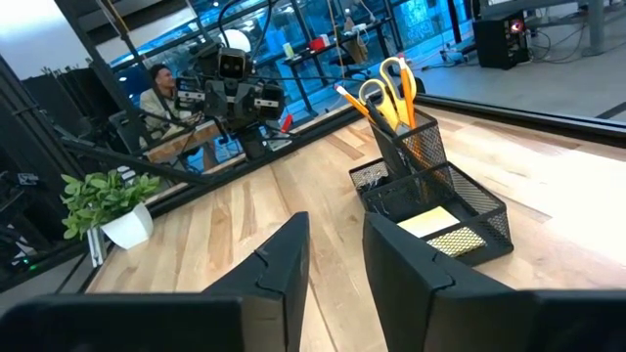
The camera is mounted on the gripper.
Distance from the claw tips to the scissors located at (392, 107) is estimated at 330 millimeters.
